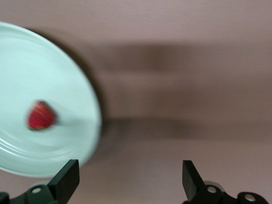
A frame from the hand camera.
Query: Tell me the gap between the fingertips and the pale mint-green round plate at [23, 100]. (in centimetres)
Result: 16.5 centimetres
